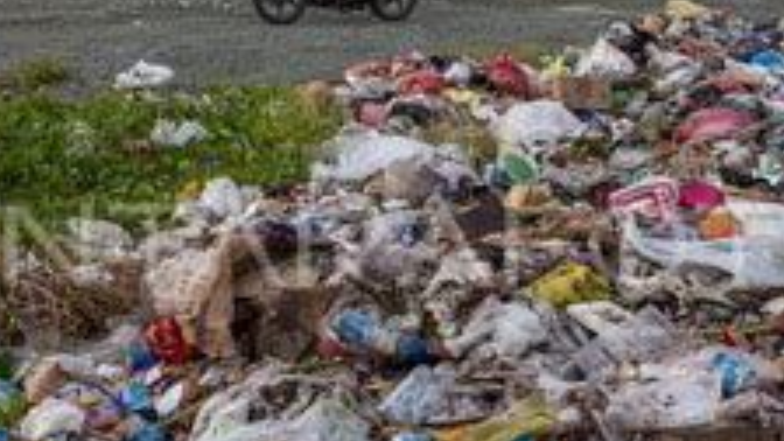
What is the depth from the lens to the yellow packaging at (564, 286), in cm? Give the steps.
Edges: (526, 290), (604, 276)
Physical span across the view ≈ 26.5 cm
Span in pixels = √((604 − 526)² + (290 − 276)²) = 79 px
Focal length ≈ 1310 px
Depth = focal length × physical span ÷ span in pixels = 1310 × 26.5 ÷ 79 = 439.4 cm
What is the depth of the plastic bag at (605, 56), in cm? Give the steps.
Edges: (577, 60), (636, 68)
Physical span across the view ≈ 37.7 cm
Span in pixels = √((636 − 577)² + (68 − 60)²) = 60 px
Depth = focal length × physical span ÷ span in pixels = 1310 × 37.7 ÷ 60 = 823.1 cm
